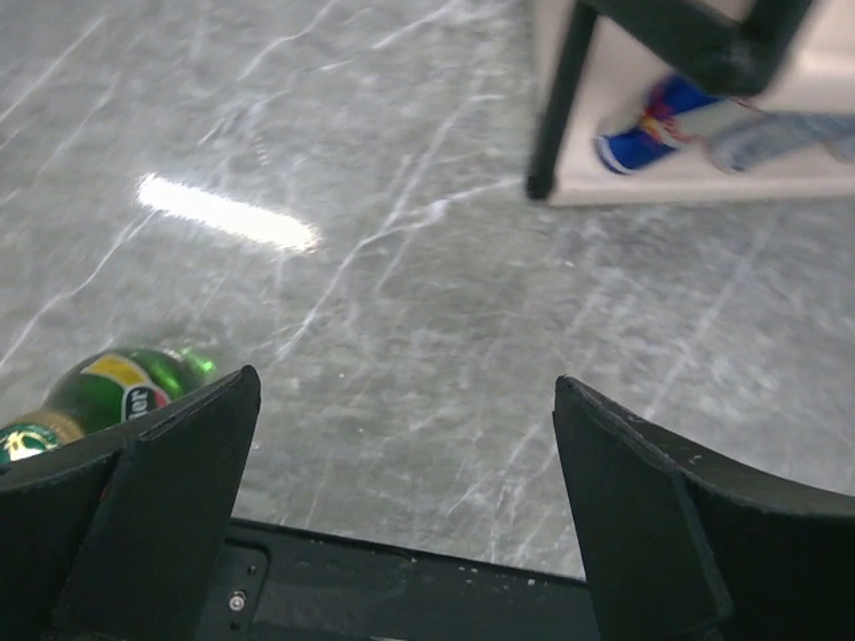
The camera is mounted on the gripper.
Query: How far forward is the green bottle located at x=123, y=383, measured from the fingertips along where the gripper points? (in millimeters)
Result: 50
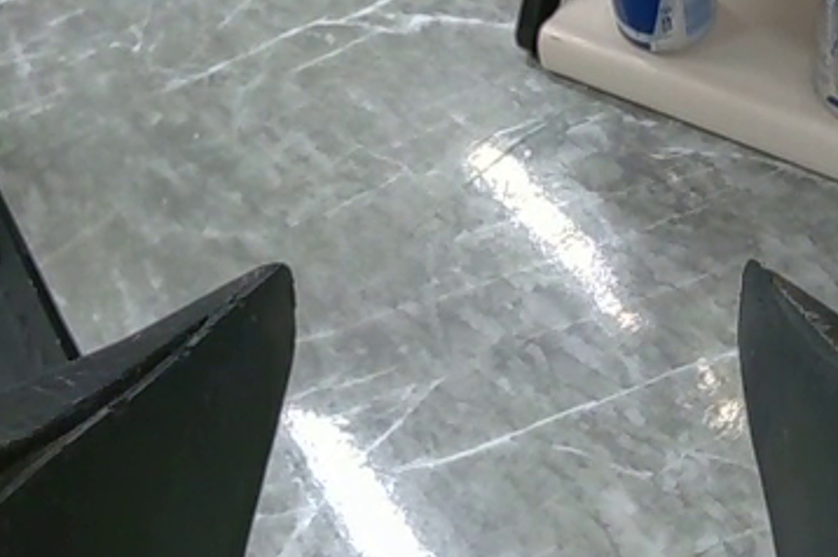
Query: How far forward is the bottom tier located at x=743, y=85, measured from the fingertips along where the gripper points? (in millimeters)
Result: 243
